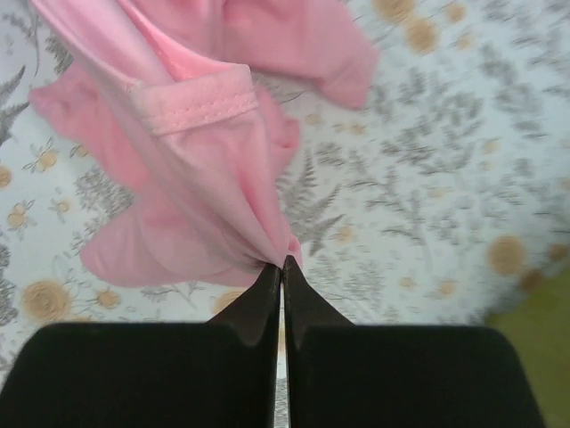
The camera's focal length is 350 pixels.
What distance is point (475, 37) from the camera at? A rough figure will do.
318 mm
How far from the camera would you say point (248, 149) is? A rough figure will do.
160 mm
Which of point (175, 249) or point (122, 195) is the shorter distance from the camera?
Point (175, 249)
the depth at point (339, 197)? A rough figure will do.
323 mm
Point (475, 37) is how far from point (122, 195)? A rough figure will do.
350 mm
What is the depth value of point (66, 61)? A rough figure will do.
292 mm
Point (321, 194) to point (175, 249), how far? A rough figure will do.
138 mm
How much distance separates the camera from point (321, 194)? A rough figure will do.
321 mm
